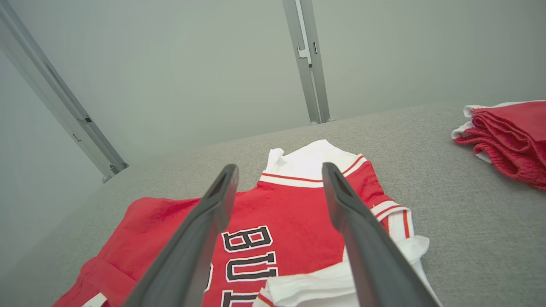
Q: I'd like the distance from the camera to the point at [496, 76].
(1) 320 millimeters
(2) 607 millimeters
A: (2)
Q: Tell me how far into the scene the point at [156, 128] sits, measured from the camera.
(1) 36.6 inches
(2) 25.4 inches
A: (1)
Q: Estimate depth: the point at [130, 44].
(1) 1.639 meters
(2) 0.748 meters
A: (2)
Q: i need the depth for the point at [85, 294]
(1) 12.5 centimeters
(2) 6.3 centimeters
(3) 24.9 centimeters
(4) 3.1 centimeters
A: (3)
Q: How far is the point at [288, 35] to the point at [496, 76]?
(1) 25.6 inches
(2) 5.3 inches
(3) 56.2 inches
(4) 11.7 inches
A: (1)
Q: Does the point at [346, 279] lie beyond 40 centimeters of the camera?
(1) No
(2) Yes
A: (1)
